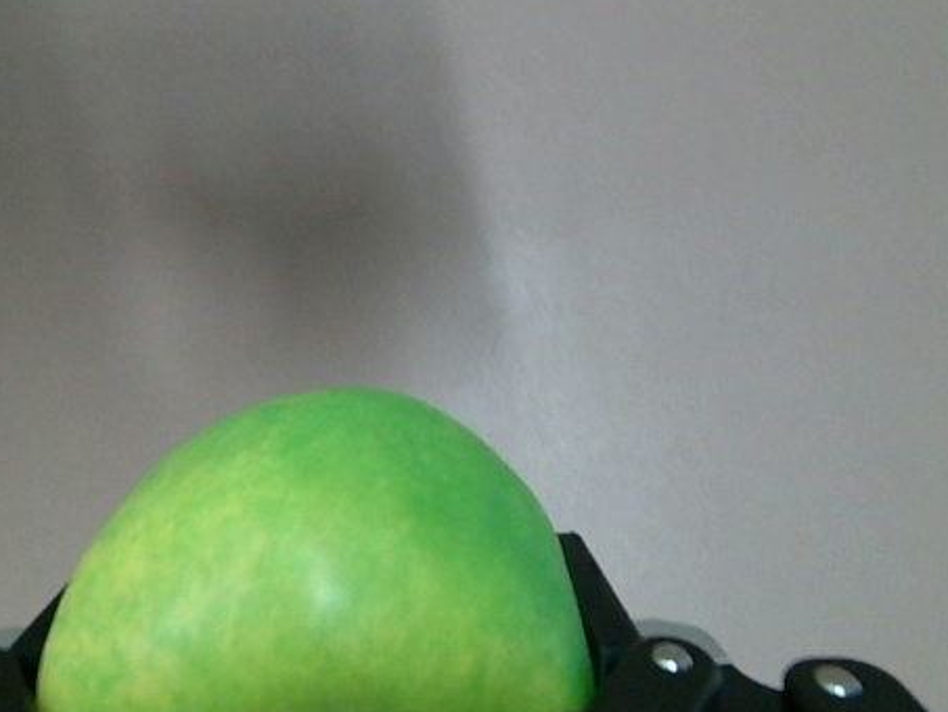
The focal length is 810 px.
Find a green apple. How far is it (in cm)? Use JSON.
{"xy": [331, 583], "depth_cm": 9.6}
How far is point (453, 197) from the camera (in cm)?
32.7
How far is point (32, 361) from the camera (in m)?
0.33
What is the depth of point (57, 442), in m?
0.33
